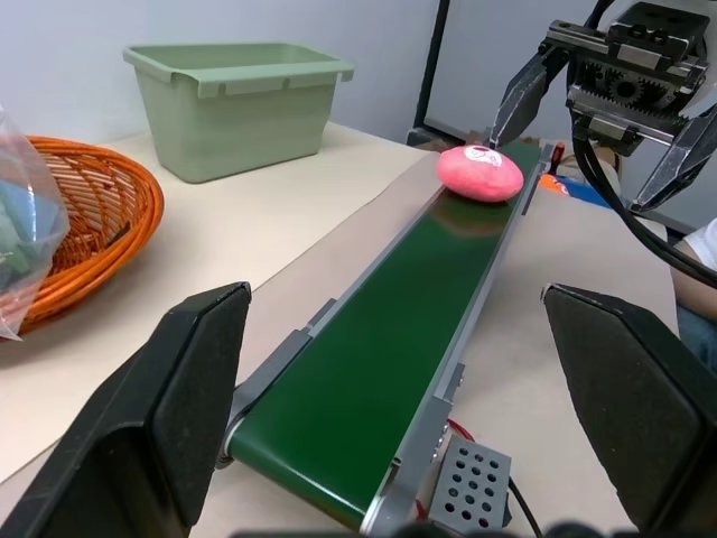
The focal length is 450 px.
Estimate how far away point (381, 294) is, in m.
0.322
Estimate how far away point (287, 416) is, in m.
0.228
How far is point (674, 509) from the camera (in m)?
0.063
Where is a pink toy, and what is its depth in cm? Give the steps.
Position in the image: (481, 173)
Edge pixels: (440, 158), (520, 190)
Size in pixels = sqrt((520 - 440)**2 + (190 - 158)**2) = 86 px
Real size ~ 9.2 cm
Distance = focal length * real size / size in pixels = 450 * 9.2 / 86 = 48.1 cm
